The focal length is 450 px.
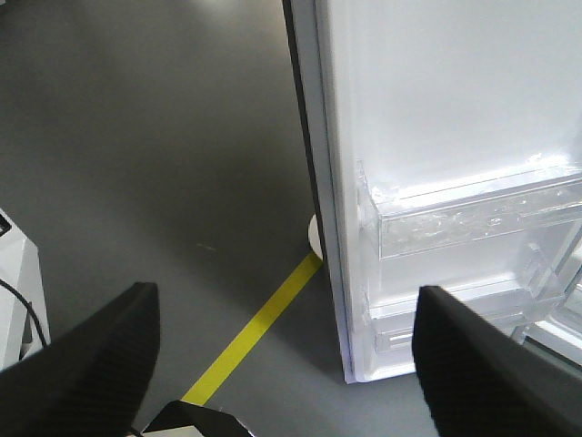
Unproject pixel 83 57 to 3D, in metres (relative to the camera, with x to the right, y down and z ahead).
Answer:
(-1.081, -0.765, 2.325)

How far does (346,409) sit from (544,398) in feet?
3.536

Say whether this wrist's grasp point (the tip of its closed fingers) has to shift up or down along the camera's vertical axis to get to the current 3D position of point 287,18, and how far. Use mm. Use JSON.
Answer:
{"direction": "up", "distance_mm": 176}

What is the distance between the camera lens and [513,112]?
47.0 centimetres

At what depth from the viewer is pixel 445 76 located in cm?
42.1

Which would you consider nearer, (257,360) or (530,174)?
(530,174)

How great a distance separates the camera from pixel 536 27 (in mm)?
401

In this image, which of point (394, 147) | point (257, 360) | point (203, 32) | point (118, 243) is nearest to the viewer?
point (394, 147)

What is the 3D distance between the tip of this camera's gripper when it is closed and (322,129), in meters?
0.316

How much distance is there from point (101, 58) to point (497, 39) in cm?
228.4

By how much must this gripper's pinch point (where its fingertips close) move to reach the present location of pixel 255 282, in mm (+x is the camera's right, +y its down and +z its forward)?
(-108, 191, 1165)

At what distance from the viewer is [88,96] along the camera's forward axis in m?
2.077

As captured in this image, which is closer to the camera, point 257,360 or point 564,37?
point 564,37

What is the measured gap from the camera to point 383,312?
28.21 inches

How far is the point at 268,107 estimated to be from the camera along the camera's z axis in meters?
1.784

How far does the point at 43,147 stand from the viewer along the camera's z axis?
1.888 m

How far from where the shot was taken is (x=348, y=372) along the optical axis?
951 mm

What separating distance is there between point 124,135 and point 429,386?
189.7 cm

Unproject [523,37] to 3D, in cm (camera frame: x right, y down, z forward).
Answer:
(20.7, -15.1, 40.6)

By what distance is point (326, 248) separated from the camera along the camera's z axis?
0.581 metres

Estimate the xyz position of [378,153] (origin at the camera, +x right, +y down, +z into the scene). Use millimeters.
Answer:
(91, -55, 472)

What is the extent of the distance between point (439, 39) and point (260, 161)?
1.240m

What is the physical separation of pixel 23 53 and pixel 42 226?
4.652ft

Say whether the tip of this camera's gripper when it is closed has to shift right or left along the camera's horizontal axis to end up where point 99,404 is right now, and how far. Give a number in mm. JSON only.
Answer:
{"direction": "left", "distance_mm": 36}

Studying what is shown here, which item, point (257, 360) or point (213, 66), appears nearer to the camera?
point (257, 360)

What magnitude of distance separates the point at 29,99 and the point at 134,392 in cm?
245.5

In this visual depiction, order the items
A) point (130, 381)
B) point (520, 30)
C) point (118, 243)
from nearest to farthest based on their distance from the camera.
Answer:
1. point (130, 381)
2. point (520, 30)
3. point (118, 243)
